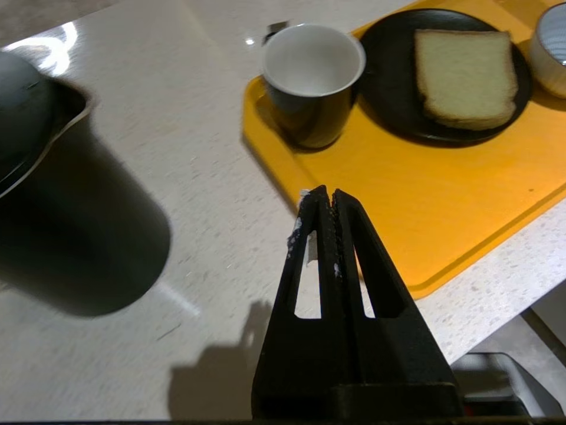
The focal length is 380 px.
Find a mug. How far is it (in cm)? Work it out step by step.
Position in the image: (313, 55)
Edges: (287, 141), (324, 25)
Size in pixels = sqrt((324 - 287)**2 + (141 - 25)**2) = 122 px
Physical size ~ 11.2 cm
Depth = focal length * physical size / size in pixels = 380 * 11.2 / 122 = 34.9 cm
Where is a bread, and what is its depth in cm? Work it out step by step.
Position in the image: (466, 75)
Edges: (416, 79), (516, 79)
Size in pixels = 516 - 416 = 100 px
Physical size ~ 10.8 cm
Depth = focal length * physical size / size in pixels = 380 * 10.8 / 100 = 41.0 cm
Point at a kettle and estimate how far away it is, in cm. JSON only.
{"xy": [38, 214], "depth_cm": 20.5}
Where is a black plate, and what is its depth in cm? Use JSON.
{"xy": [392, 96], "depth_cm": 43.2}
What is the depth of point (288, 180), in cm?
36.3
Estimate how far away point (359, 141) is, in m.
0.412
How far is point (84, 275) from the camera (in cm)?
26.2
